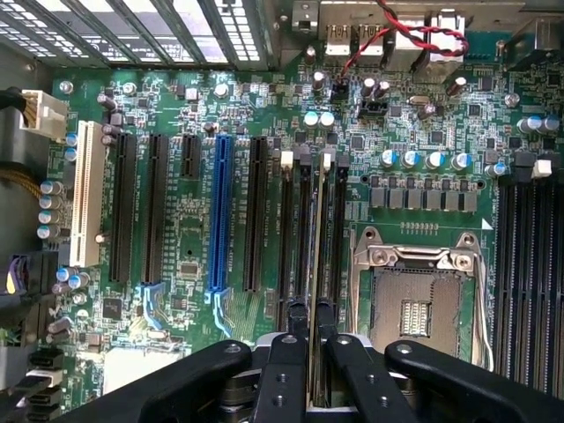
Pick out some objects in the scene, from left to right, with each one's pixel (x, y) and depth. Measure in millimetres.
white cable connector: [50, 121]; 202 mm
green computer motherboard: [401, 158]; 202 mm

